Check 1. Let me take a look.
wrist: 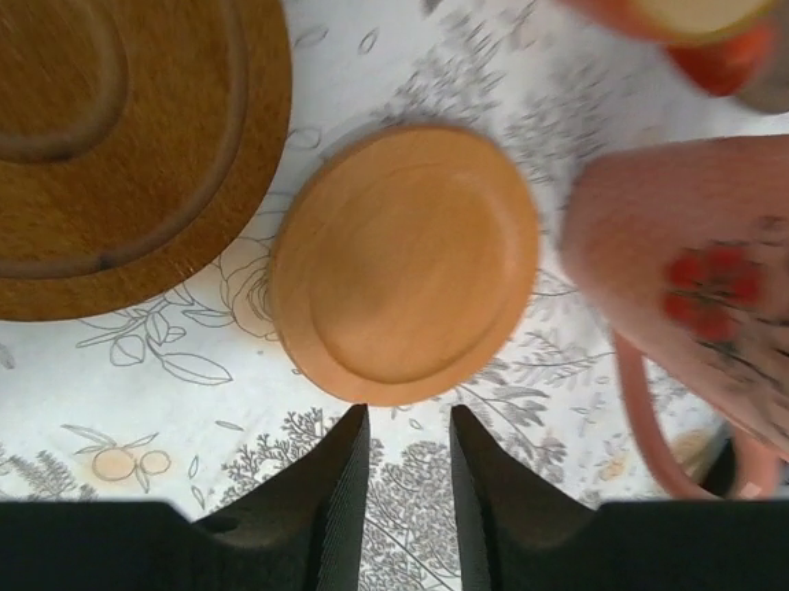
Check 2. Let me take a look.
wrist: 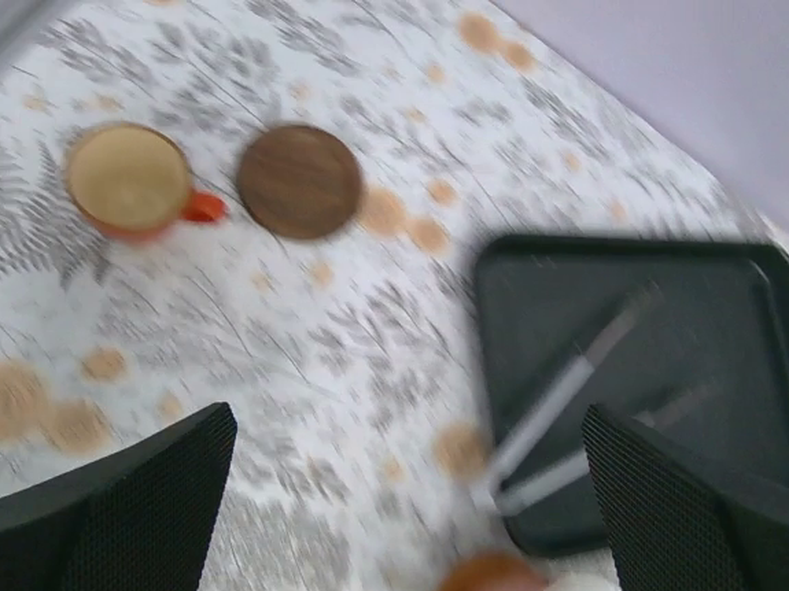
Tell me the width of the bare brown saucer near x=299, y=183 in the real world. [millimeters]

88 mm

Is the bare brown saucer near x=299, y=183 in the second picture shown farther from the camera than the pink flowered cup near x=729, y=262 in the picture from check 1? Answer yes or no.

Yes

